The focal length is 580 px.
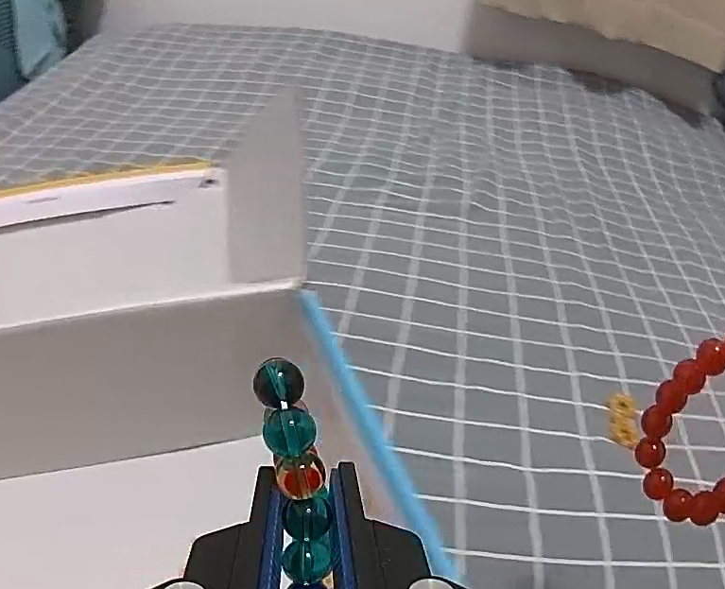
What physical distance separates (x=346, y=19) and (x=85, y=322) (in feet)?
3.55

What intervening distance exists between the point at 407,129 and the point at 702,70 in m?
0.78

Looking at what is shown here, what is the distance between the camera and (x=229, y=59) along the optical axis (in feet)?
3.41

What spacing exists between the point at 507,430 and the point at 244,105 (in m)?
0.72

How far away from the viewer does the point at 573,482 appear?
14.60 inches

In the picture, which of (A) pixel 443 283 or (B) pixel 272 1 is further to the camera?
(B) pixel 272 1

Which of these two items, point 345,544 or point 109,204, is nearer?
point 345,544

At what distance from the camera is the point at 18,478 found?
12.20 inches

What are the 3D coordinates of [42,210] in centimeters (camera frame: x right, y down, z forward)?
(-28.0, -8.0, 45.6)

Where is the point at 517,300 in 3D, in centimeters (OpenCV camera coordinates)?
(15.2, 0.4, 55.7)

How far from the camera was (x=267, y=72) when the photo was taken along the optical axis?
101.0 centimetres

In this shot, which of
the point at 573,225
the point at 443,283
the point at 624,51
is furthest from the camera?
the point at 624,51

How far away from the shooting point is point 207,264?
0.51m

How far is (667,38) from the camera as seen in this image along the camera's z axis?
0.95 meters

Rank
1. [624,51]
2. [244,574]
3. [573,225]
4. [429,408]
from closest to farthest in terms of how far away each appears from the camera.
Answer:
[244,574] → [429,408] → [573,225] → [624,51]

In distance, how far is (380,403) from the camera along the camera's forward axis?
41.5 centimetres

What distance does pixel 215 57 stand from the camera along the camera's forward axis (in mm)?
1047

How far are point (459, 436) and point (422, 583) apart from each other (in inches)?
13.13

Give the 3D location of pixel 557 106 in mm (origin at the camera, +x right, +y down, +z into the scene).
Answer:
(375, -362, 1029)

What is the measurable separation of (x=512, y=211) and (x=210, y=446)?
1.679 feet

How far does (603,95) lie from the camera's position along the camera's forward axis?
108.1cm

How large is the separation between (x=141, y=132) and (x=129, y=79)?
235mm

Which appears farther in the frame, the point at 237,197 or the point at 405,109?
the point at 405,109
